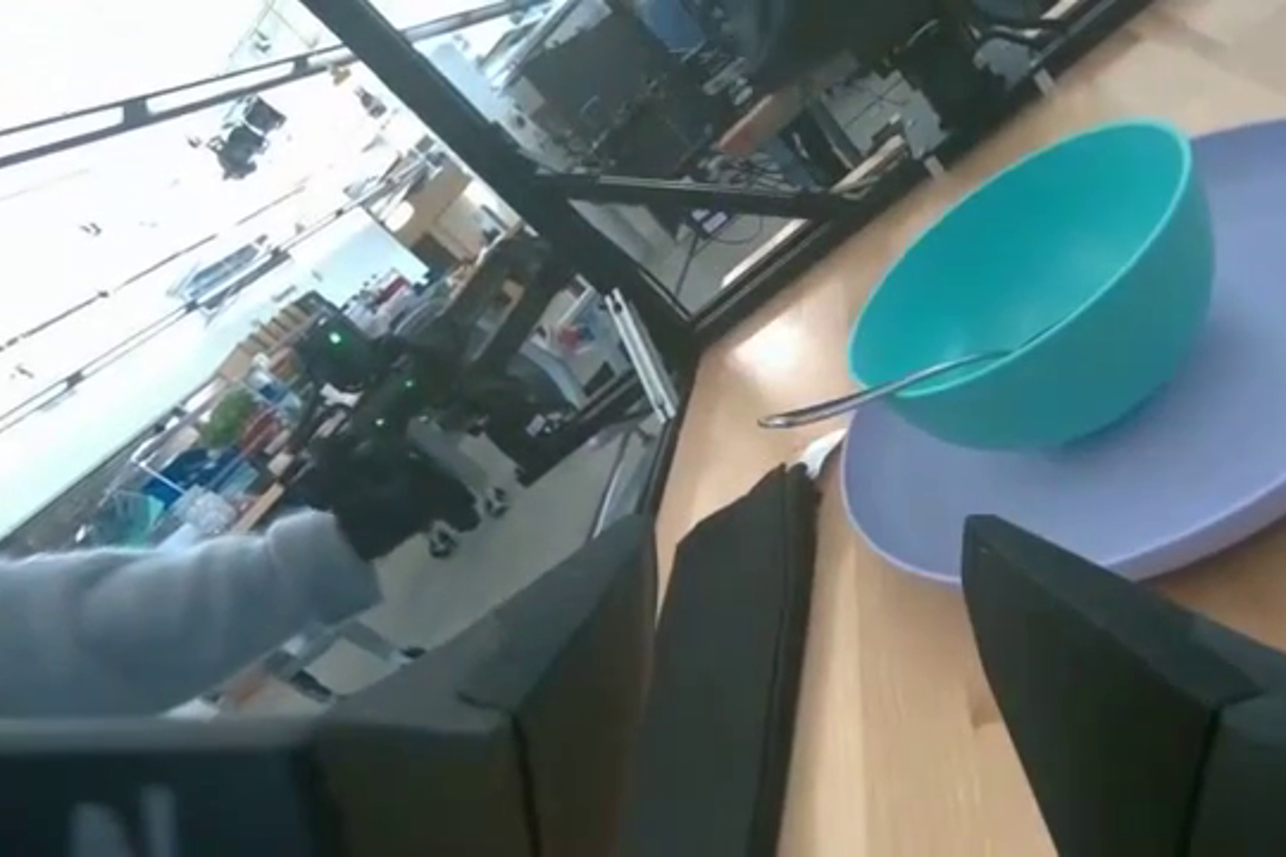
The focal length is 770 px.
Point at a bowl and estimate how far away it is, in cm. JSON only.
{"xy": [1053, 284], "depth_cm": 35.6}
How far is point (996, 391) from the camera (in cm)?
25.0
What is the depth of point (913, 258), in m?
0.37
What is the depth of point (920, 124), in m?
0.68
